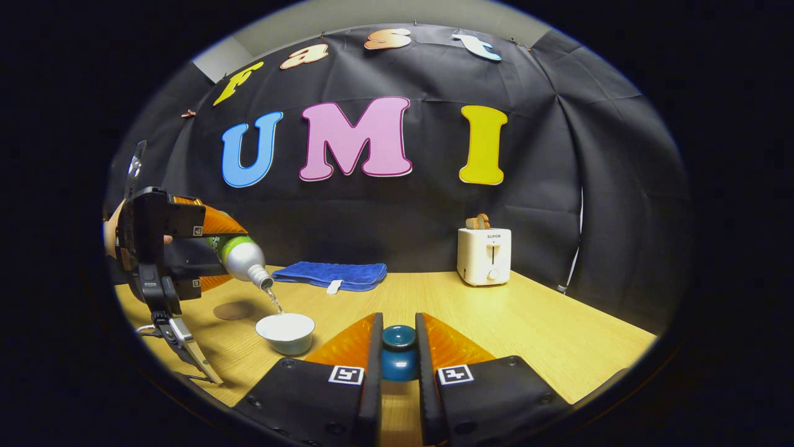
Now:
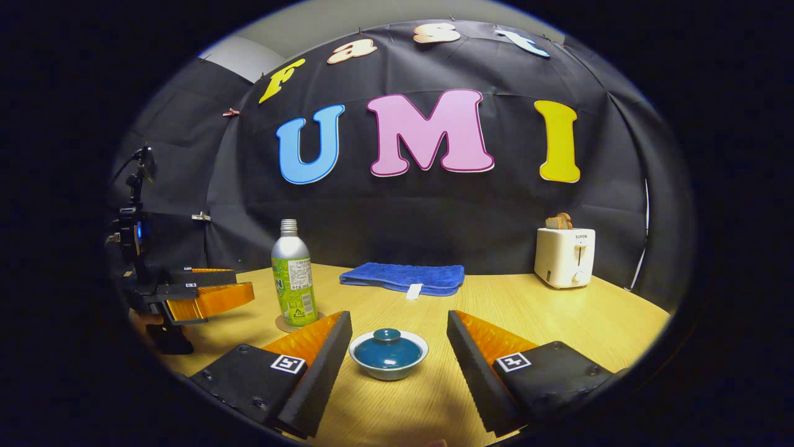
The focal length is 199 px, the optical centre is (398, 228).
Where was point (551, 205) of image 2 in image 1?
[472, 206]
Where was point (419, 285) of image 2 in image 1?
[339, 281]
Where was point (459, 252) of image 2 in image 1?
[387, 252]
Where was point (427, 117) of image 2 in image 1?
[353, 124]
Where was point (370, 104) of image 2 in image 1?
[304, 112]
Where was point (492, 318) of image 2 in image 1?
[398, 311]
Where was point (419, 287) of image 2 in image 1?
[339, 283]
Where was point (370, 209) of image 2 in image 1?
[298, 212]
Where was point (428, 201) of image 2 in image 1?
[349, 204]
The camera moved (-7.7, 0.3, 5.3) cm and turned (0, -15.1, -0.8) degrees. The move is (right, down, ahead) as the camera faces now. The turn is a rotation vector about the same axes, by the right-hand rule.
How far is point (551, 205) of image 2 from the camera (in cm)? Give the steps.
Match in image 1: (472, 206)
Lens distortion: too large to triangulate
Depth ≈ 46.6 cm
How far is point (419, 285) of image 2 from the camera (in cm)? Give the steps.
Match in image 1: (339, 281)
Lens distortion: too large to triangulate
Depth ≈ 47.2 cm
